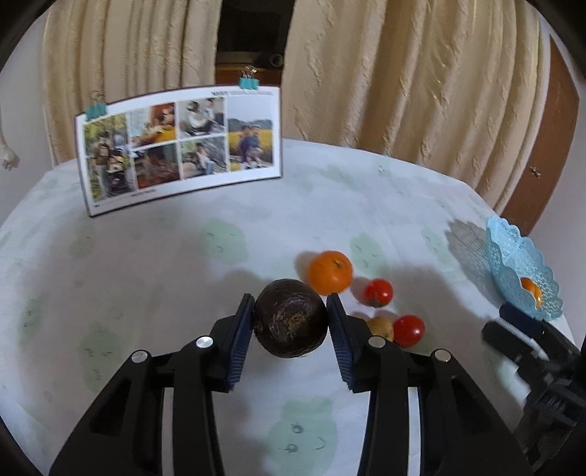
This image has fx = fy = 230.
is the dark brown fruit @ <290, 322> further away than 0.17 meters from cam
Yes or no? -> No.
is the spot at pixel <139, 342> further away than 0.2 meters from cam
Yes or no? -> No.
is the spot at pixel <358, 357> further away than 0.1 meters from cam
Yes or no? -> No.
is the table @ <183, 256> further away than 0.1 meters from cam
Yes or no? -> Yes.
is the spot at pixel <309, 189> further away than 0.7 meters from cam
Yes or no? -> No.
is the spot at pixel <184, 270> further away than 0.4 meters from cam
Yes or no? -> No.
